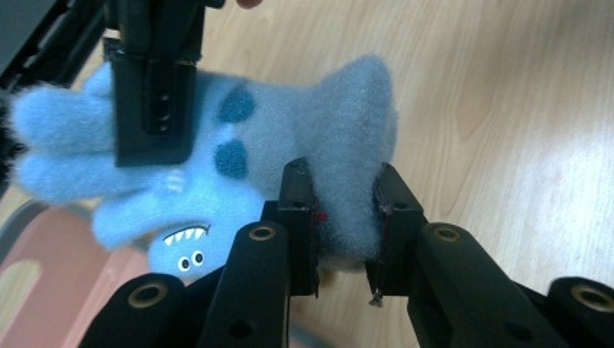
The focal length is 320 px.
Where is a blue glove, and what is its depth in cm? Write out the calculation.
Pixel: (239, 158)
Endpoints: (15, 175), (380, 163)
Size in pixels = sqrt((380 - 15)^2 + (175 - 163)^2) = 365 px
True size ≈ 11.5 cm
Depth = focal length * true size / size in pixels = 320 * 11.5 / 365 = 10.1 cm
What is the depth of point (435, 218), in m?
0.215
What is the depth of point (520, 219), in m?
0.199
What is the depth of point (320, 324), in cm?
21.4
